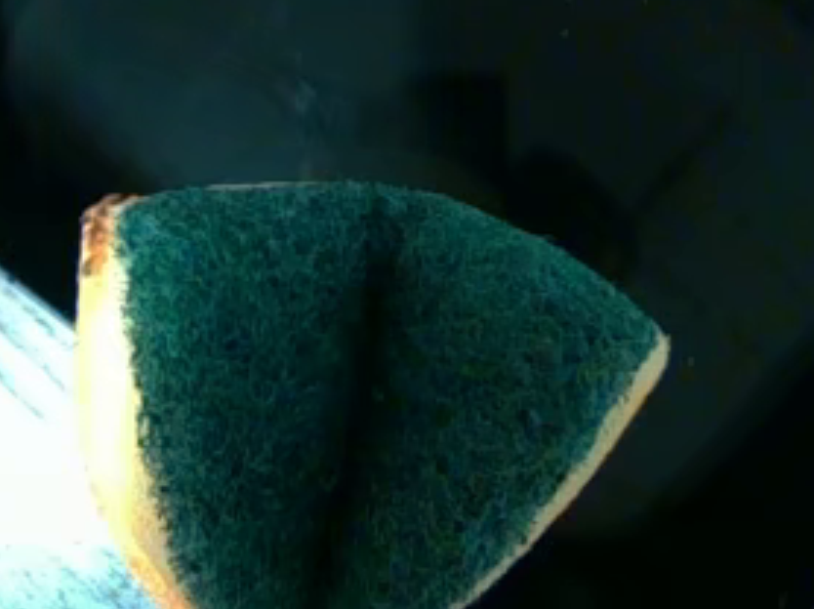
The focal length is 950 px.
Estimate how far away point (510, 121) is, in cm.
17.8
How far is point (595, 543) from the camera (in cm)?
19.2
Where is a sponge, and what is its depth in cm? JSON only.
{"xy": [370, 373], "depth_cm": 8.5}
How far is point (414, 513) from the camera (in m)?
0.079
